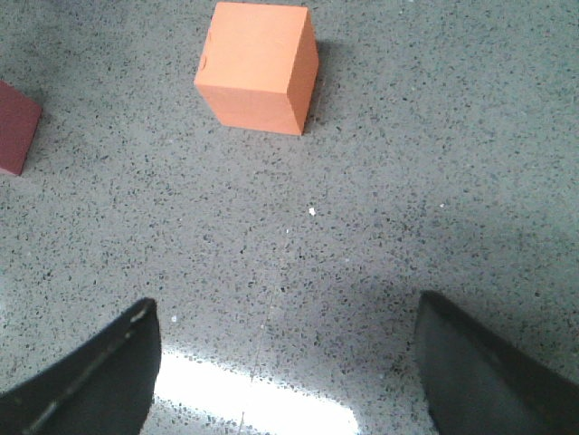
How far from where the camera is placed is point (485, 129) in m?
0.296

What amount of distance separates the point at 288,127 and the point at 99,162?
0.491ft

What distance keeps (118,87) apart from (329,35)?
172 millimetres

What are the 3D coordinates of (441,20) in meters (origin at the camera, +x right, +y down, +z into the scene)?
(0.112, -0.135, 0.325)

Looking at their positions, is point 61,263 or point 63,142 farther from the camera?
point 63,142

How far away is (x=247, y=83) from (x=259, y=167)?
2.63 inches

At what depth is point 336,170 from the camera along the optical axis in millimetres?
307

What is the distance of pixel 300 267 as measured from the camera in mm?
292

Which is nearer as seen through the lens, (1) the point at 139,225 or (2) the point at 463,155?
(2) the point at 463,155

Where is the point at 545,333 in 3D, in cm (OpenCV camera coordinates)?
(14.8, 7.2, 25.7)

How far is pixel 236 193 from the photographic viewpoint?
0.316 meters

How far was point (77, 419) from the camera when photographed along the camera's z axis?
0.072 m

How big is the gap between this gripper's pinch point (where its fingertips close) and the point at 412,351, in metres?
0.174

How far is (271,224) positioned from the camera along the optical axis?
0.998 feet

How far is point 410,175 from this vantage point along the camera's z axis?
0.973 feet

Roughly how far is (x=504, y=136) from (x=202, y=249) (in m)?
0.214

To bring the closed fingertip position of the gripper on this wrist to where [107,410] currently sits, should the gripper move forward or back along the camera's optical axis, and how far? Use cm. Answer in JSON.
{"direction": "back", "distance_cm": 3.3}

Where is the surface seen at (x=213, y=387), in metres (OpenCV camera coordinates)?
(-0.046, 0.113, 0.281)

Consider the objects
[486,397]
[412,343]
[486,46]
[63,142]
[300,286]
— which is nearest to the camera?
[486,397]

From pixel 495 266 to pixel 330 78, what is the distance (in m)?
0.171

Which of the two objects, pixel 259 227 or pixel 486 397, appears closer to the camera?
pixel 486 397

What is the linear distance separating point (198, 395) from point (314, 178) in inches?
6.24

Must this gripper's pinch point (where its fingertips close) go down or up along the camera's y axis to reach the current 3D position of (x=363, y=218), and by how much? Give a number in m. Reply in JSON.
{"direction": "up", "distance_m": 0.024}

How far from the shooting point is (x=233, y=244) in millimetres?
305

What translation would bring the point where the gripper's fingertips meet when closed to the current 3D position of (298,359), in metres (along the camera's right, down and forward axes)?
(0.005, 0.062, 0.160)

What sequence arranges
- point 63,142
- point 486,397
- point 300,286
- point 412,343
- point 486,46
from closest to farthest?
1. point 486,397
2. point 412,343
3. point 300,286
4. point 486,46
5. point 63,142

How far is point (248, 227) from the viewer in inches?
12.06
